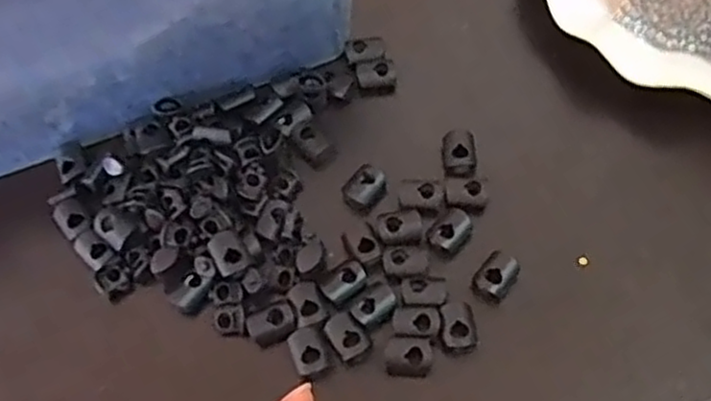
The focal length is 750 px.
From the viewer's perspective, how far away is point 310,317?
1.066 ft

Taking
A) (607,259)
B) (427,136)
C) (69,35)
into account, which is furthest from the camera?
(427,136)

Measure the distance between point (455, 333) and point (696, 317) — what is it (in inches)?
4.26

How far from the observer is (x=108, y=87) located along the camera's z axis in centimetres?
34.5

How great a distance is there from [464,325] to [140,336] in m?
0.15

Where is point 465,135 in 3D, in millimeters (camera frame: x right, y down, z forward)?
(53, -31, 359)

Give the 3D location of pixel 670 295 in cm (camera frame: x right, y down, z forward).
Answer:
(14.1, 4.3, 32.8)

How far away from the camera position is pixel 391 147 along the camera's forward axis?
14.73 inches

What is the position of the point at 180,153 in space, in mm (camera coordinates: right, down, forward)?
(-82, -22, 356)

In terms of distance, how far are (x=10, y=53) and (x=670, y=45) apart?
0.988ft

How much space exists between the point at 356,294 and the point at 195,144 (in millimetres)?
106

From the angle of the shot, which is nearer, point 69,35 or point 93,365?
point 69,35

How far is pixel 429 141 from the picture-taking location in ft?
1.22

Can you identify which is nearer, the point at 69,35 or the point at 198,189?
the point at 69,35

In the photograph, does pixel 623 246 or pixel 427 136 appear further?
pixel 427 136

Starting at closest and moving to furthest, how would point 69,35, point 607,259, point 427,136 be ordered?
point 69,35
point 607,259
point 427,136

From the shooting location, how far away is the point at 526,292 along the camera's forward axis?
1.089 ft

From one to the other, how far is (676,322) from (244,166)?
209mm

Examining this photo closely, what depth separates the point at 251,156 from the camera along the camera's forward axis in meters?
0.35

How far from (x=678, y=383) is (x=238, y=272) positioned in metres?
0.20

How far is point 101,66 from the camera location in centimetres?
33.0

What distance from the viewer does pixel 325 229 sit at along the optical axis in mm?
357

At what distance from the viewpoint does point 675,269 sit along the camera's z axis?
33.4 centimetres
